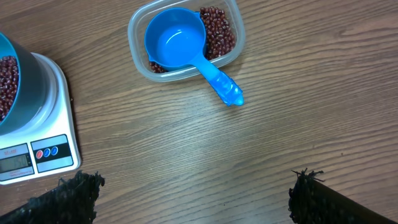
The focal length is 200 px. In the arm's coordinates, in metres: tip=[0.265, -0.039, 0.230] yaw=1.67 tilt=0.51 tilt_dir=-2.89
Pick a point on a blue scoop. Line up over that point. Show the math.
Blue scoop: at (174, 40)
Spot straight below the gripper: (209, 143)
Gap right in the image ≈ -0.055 m
Gap up in the image ≈ 0.163 m
Image right, in the arm's axes = (cos(yaw), sin(yaw)) = (cos(1.67), sin(1.67)) = (-0.099, 0.995)
Image up, in the arm's axes = (-sin(yaw), cos(yaw)) = (-0.995, -0.099)
Move = gap right × image right + gap up × image up = -0.055 × (-0.099, 0.995) + 0.163 × (-0.995, -0.099) = (-0.157, -0.071) m
Goal = tip + move = (0.265, -0.039) + (-0.157, -0.071) = (0.108, -0.110) m
Length of the move = √((-0.157)² + (-0.071)²) = 0.172 m
Lined up to begin with (within 0.02 m)? 0.172 ≥ 0.02, so no
